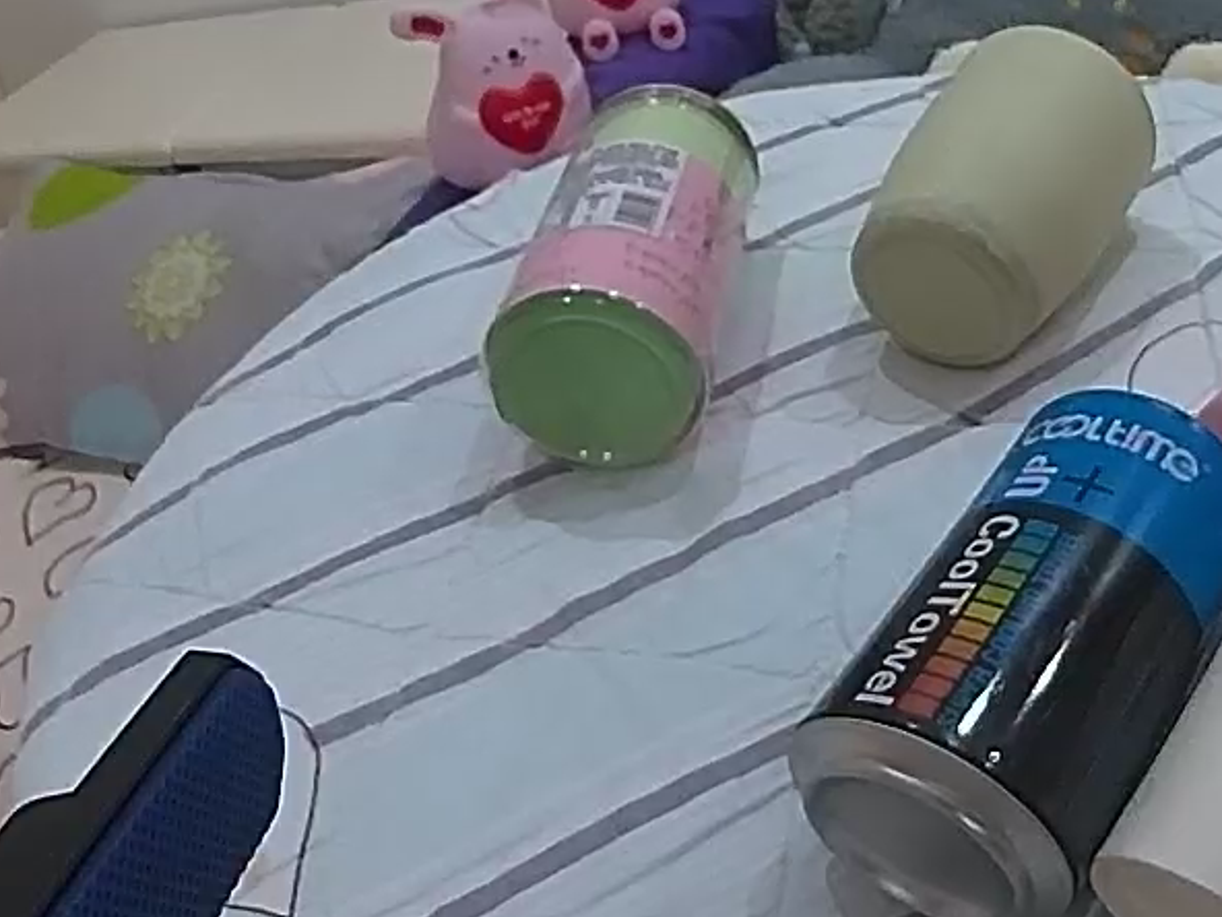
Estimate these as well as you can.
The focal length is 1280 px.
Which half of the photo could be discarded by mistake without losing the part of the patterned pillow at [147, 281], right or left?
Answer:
Right
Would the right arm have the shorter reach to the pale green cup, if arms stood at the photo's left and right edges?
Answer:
Yes
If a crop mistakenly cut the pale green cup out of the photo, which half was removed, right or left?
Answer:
Right
